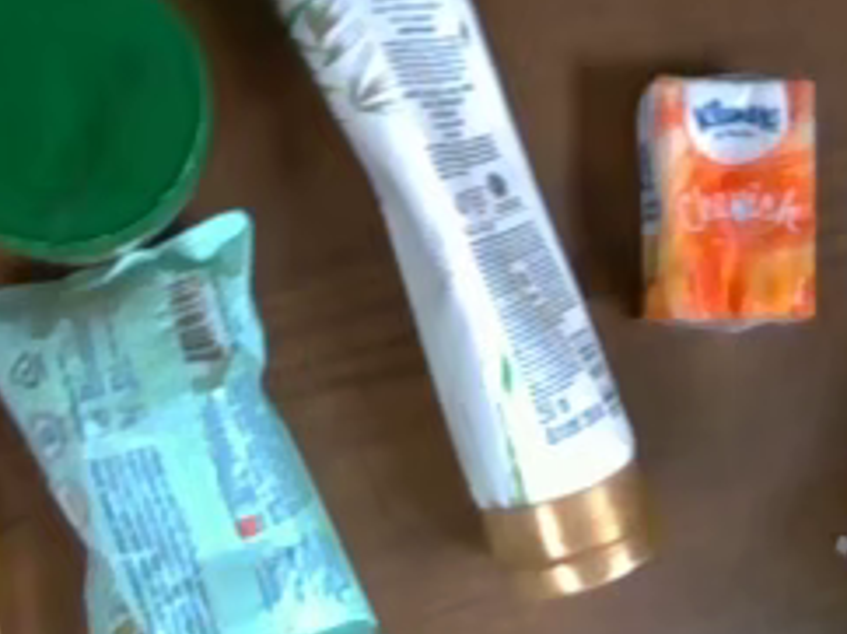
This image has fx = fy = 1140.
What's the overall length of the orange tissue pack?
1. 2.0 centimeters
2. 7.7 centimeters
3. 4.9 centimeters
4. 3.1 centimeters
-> 2
